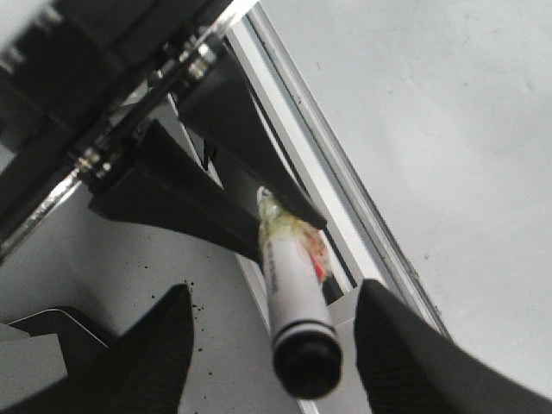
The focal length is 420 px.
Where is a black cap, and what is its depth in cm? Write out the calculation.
Position in the image: (307, 357)
Edge pixels: (273, 365), (341, 365)
Apparent size = 341 - 273 = 68 px
Real size ≈ 1.5 cm
Distance = focal length * real size / apparent size = 420 * 1.5 / 68 = 9.3 cm
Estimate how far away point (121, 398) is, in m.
0.064
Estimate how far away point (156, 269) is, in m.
1.122
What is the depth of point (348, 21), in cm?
25.1
